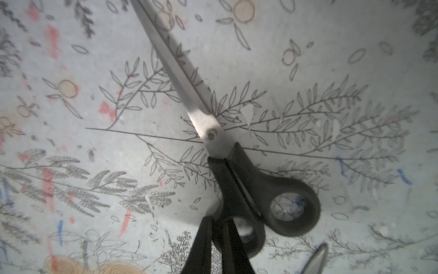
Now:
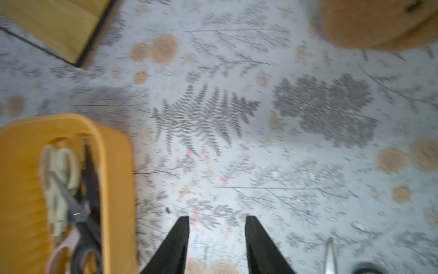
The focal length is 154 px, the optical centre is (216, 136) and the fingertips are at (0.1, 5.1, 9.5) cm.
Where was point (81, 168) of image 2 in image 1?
out of view
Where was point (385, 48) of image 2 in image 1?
out of view
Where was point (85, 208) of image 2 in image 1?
out of view
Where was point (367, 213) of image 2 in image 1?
[408, 211]
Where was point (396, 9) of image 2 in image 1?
out of view
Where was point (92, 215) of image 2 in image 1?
out of view
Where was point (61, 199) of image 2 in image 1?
out of view
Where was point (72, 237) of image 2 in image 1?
out of view
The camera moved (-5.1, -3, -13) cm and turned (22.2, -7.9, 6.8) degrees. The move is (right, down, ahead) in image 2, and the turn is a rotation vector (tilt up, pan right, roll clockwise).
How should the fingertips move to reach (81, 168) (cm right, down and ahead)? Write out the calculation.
Match in image 1: out of view, so can't triangulate
Estimated depth ~ 23.4 cm
Right of the camera ~ -20.7 cm
Down from the camera ~ 4.5 cm
From the fingertips = (right, down, depth) - fingertips = (-20.7, 4.5, 23.4) - (0.1, 5.1, 9.5) = (-20.8, -0.6, 13.9) cm
Between the fingers? no
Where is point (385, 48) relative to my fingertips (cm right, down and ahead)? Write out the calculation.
Match in image 1: out of view, so can't triangulate
Estimated depth ~ 18.0 cm
Right of the camera ~ 19.9 cm
Down from the camera ~ -9.7 cm
From the fingertips = (right, down, depth) - fingertips = (19.9, -9.7, 18.0) - (0.1, 5.1, 9.5) = (19.8, -14.8, 8.5) cm
Between the fingers? no
